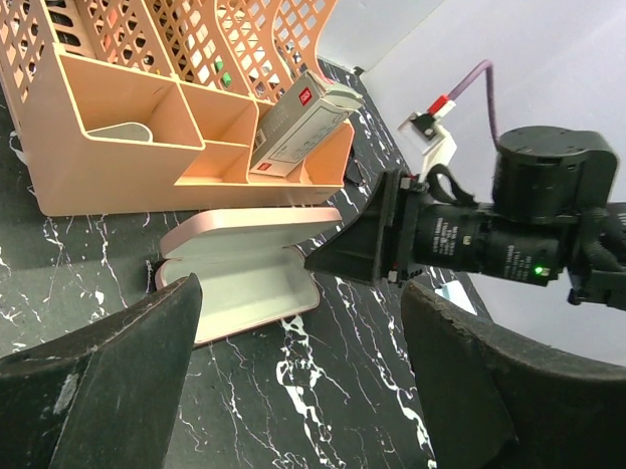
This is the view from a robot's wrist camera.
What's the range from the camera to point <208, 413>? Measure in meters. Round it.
0.28 m

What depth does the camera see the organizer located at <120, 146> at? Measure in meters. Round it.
0.23 m

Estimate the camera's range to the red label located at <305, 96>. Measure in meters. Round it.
0.34 m

